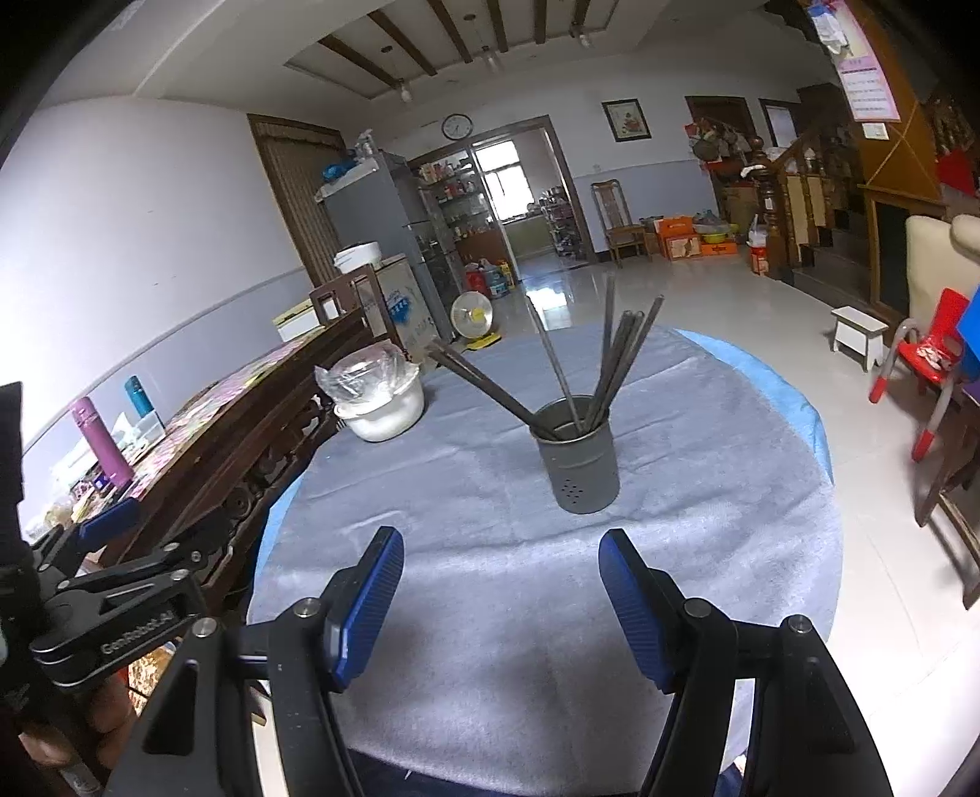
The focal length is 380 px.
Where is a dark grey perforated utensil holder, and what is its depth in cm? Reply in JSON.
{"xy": [583, 471], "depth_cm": 34.3}
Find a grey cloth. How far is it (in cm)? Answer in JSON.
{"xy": [501, 679], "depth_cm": 25.2}
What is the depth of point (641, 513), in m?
0.341
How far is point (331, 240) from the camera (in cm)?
252.0
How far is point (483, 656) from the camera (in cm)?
27.4
